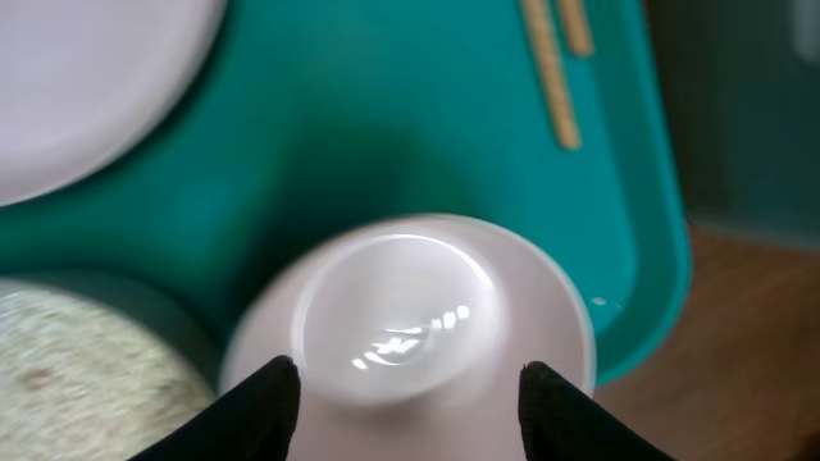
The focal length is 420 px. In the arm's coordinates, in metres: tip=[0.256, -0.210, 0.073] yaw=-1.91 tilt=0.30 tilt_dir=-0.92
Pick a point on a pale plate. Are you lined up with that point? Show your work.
Pale plate: at (100, 56)
Spot straight below the gripper: (379, 280)
Error right in the image ~ -0.091 m
Error up in the image ~ 0.081 m
Image right, in the arm's axes = (cos(yaw), sin(yaw)) = (cos(-1.91), sin(-1.91)) = (-0.333, -0.943)
Image up, in the arm's axes = (-sin(yaw), cos(yaw)) = (0.943, -0.333)
Move = error right * image right + error up * image up = -0.091 * (-0.333, -0.943) + 0.081 * (0.943, -0.333) = (0.107, 0.059) m
Goal = tip + move = (0.256, -0.210) + (0.107, 0.059) = (0.363, -0.151) m
Distance to move = sqrt(0.107**2 + 0.059**2) = 0.122 m
Lined up (within 0.02 m)? 0.122 >= 0.02, so no
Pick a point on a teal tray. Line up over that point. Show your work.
Teal tray: at (356, 117)
Spot straight below the gripper: (379, 280)
Error right in the image ~ -0.007 m
Error up in the image ~ 0.063 m
Image right, in the arm's axes = (cos(yaw), sin(yaw)) = (cos(-1.91), sin(-1.91)) = (-0.333, -0.943)
Image up, in the arm's axes = (-sin(yaw), cos(yaw)) = (0.943, -0.333)
Move = error right * image right + error up * image up = -0.007 * (-0.333, -0.943) + 0.063 * (0.943, -0.333) = (0.062, -0.014) m
Goal = tip + move = (0.256, -0.210) + (0.062, -0.014) = (0.318, -0.224) m
Distance to move = sqrt(0.062**2 + (-0.014)**2) = 0.064 m
Already lined up (within 0.02 m)? 0.064 >= 0.02, so no
